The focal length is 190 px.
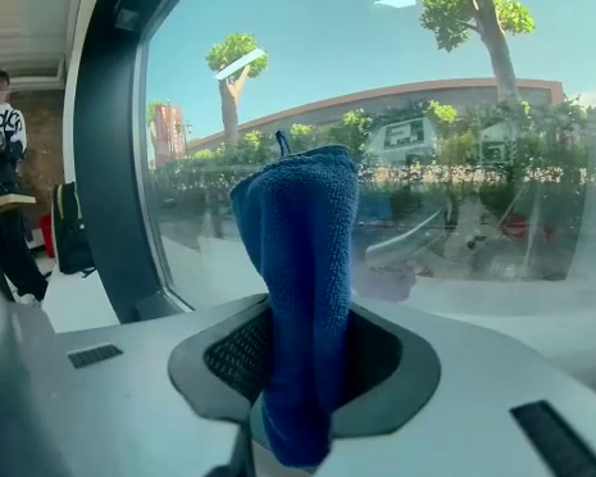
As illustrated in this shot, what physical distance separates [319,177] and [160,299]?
0.467m

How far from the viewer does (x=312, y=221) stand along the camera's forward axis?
0.078m

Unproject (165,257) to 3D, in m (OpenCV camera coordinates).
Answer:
(-0.293, 0.050, 0.394)

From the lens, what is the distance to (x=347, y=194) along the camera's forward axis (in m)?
0.077

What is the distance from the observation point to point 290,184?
0.079 metres

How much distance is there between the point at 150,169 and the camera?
1.042ft

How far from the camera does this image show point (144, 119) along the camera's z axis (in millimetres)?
285

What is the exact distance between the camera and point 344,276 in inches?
2.95

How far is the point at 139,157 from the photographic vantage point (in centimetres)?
30.8

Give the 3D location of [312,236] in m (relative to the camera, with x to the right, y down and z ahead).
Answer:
(0.006, -0.001, 0.079)

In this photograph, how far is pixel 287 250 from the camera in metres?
0.081

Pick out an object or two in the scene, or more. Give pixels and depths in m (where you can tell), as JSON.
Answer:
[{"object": "glass", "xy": [319, 17]}, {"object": "blue cloth", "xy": [300, 260], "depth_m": 0.080}, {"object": "long building", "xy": [413, 96]}]

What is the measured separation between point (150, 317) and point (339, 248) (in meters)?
0.445

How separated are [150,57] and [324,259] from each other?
1.618 ft
